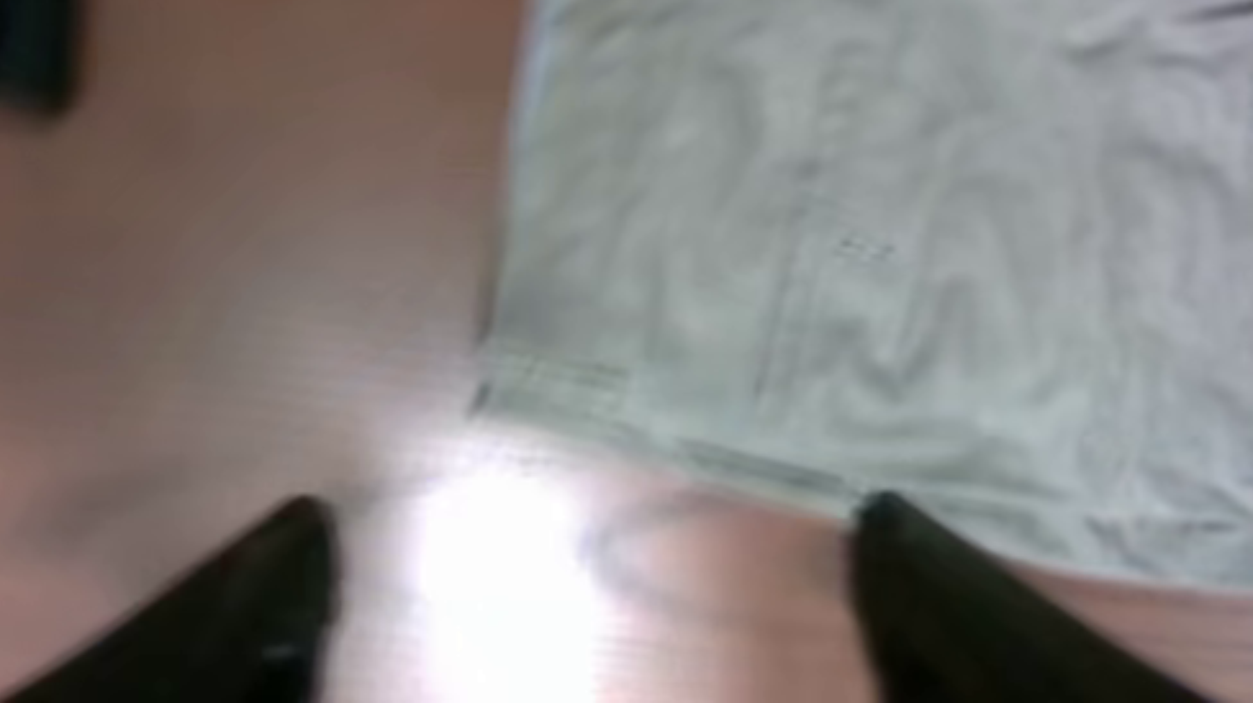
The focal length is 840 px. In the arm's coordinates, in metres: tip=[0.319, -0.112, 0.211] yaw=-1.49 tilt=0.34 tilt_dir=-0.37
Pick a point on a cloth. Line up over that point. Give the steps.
Cloth: at (959, 237)
Spot straight below the gripper: (507, 247)
Offset right in the image ~ 0.168 m
Offset up in the image ~ 0.004 m
Image right, in the arm's axes = (cos(yaw), sin(yaw)) = (cos(-1.49), sin(-1.49)) = (0.081, -0.997)
Image up, in the arm's axes = (-sin(yaw), cos(yaw)) = (0.997, 0.081)
Move = offset right * image right + offset up * image up = 0.168 * (0.081, -0.997) + 0.004 * (0.997, 0.081) = (0.018, -0.167) m
Target = tip + move = (0.319, -0.112) + (0.018, -0.167) = (0.337, -0.279) m
Length of the move = sqrt(0.018**2 + (-0.167)**2) = 0.168 m
Lined up before the move (within 0.02 m)? 0.168 >= 0.02, so no
